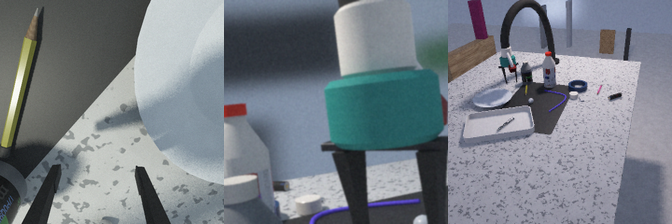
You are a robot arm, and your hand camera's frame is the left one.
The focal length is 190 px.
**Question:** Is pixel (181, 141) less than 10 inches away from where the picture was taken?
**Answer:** yes

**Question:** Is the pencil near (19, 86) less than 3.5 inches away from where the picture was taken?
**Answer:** no

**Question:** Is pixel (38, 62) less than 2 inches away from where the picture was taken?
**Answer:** no

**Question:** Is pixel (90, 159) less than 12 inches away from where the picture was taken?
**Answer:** yes

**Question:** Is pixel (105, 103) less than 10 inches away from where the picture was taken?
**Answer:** yes

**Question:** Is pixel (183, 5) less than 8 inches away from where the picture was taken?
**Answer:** yes

